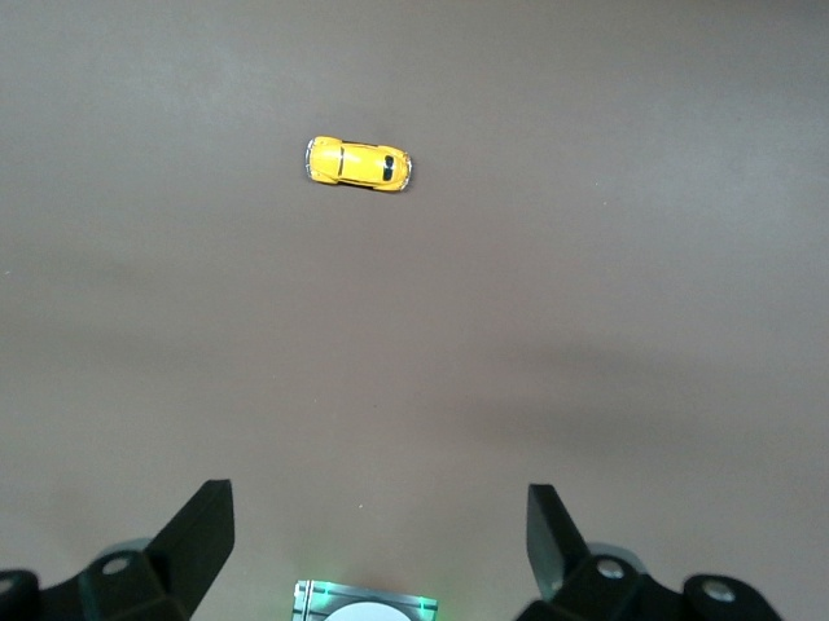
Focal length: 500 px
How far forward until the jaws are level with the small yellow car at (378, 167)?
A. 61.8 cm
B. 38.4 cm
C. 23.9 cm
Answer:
B. 38.4 cm
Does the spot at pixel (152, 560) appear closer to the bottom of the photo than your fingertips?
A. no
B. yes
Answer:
B. yes
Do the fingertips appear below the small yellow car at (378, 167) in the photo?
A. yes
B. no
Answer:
A. yes
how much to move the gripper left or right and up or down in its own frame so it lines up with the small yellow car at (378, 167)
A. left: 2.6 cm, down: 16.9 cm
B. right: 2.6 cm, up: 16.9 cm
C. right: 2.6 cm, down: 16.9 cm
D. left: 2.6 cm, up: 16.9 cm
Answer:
D. left: 2.6 cm, up: 16.9 cm
